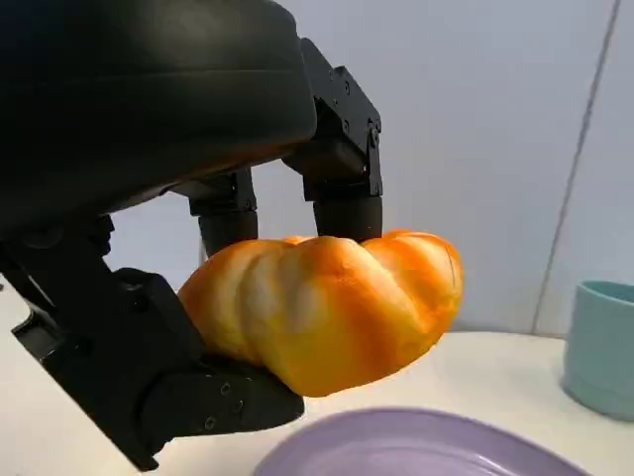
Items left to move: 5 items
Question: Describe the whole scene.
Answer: A black robotic hand is holding a golden-orange, bread-like item with a twisted shape. Below it is a purple plate on a white surface, and a light teal cup stands to the right. A plain pale wall is in the background.

Question: The plate at (426, 447) vs the spot at (588, 261): is the first one nearer the camera? Answer in JSON.
Answer: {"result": true}

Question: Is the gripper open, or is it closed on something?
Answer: The gripper's fingers are closed around an object.

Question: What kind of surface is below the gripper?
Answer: It is a smooth white tabletop.

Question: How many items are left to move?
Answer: 5 items

